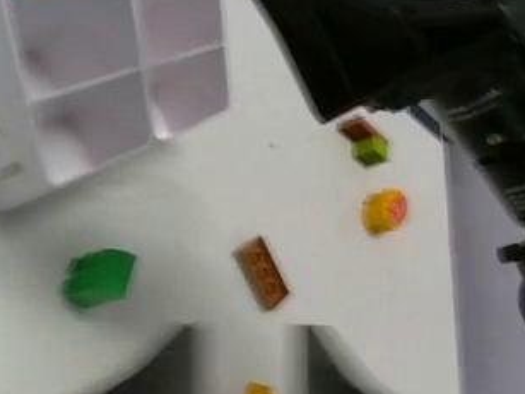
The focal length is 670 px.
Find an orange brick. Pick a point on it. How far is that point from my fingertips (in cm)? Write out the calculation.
Where the fingertips would meet: pixel (246, 339), depth ≈ 14.9 cm
Orange brick: pixel (259, 266), depth ≈ 61.3 cm
Forward = object depth − fingertip depth = 61.3 − 14.9 = 46.4 cm
Right of the fingertips ≈ -0.6 cm
Down from the fingertips ≈ -1.4 cm
Total distance = √(forward² + right² + down²) = √(46.4² + (-0.6)² + (-1.4)²) = 46.4 cm
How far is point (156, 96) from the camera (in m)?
0.492
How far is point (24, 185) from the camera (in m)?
0.403
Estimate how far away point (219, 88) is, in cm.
52.0
